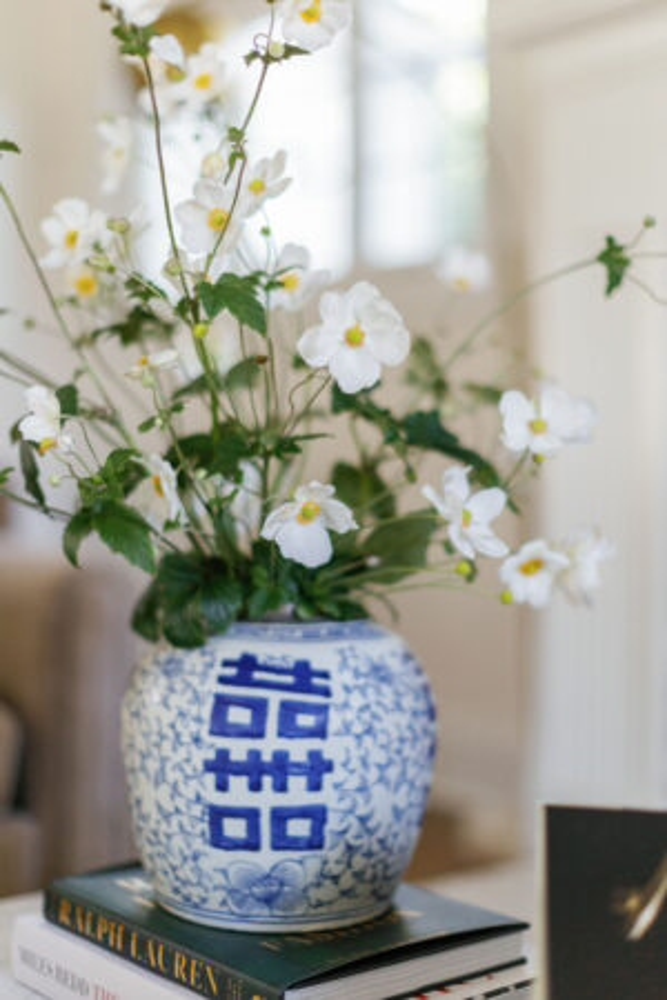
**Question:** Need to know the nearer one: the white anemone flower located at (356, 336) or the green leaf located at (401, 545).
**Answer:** white anemone flower

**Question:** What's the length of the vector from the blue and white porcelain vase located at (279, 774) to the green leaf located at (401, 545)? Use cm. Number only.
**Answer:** 21

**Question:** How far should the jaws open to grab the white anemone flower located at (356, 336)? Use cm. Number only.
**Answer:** 6

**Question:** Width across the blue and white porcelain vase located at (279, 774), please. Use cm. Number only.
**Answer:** 22

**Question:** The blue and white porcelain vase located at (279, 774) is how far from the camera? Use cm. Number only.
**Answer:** 121

